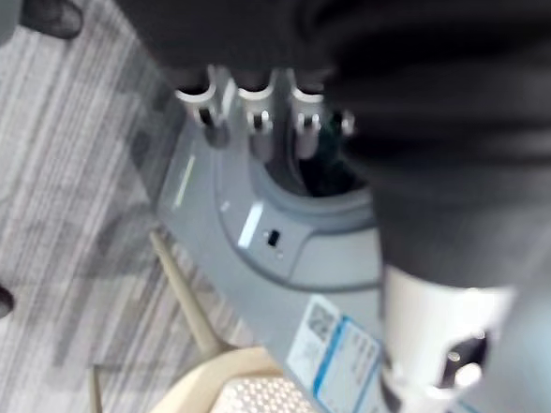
Prompt: Is it the case that pixel (81,407) is closer to the camera than pixel (255,6)? Answer yes or no.
Response: No

Prompt: Is pixel (401,278) set back farther from the camera than pixel (283,282)? Answer yes or no.
Response: No

Prompt: Who is nearer to the camera, pixel (201,164) or pixel (123,362)?
Response: Pixel (201,164)

Prompt: Between pixel (81,407) and pixel (395,303), how far is it?
Response: 89.1 cm

Prompt: Say the depth of pixel (395,303).
Response: 6.6 cm

